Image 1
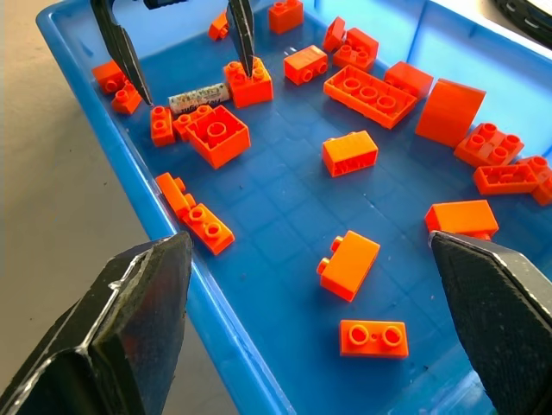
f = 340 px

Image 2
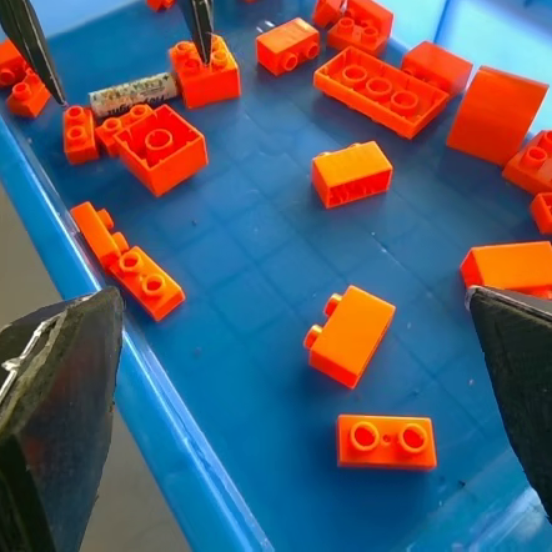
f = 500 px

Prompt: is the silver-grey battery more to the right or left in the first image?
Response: Left

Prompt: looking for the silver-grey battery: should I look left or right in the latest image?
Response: Left

